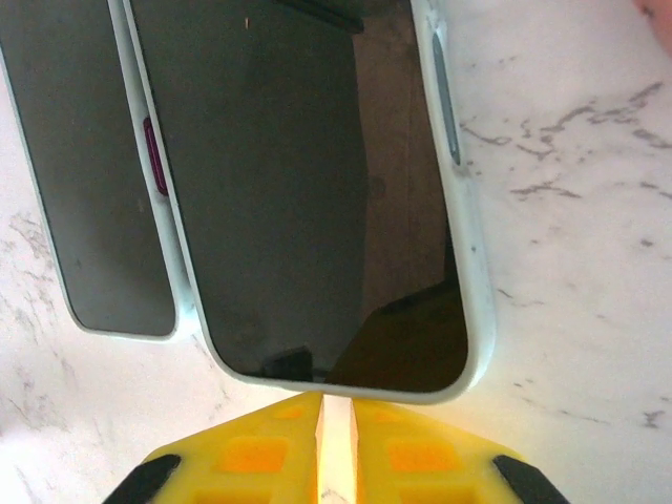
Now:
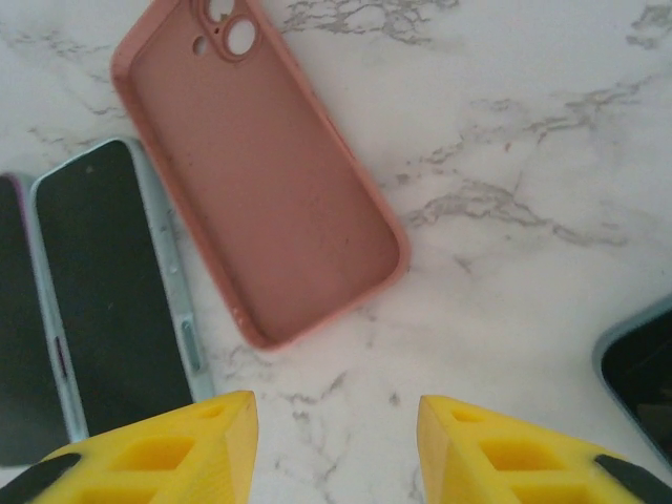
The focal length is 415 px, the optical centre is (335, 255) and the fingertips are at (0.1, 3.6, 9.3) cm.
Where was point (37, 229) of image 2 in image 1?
out of view
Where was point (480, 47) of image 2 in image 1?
out of view
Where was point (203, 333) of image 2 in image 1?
[466, 83]
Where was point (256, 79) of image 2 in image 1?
out of view
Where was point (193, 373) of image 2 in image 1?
[453, 168]
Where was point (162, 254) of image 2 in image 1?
out of view
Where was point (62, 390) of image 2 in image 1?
[158, 213]
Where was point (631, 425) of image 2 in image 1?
out of view
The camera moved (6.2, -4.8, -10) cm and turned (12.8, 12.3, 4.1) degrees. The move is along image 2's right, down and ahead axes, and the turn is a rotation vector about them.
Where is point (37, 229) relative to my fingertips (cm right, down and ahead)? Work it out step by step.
Match in image 1: out of view, so can't triangulate
Depth by eye ≈ 20.0 cm
Right of the camera ≈ -14.6 cm
Down from the camera ≈ -1.3 cm
Offset = (right, down, depth) - fingertips = (-14.6, -1.3, 20.0) - (0.1, 3.6, 9.3) = (-14.7, -4.9, 10.7) cm
Between the fingers? no
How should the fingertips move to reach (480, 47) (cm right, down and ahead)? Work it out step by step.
Match in image 1: out of view, so can't triangulate
Depth by eye ≈ 13.5 cm
Right of the camera = (x - centre x) × depth / focal length = (480 - 335) × 13.5 / 415 = 4.7 cm
Down from the camera = (y - centre y) × depth / focal length = (47 - 255) × 13.5 / 415 = -6.8 cm
Offset = (right, down, depth) - fingertips = (4.7, -6.8, 13.5) - (0.1, 3.6, 9.3) = (4.6, -10.4, 4.2) cm
Between the fingers? no
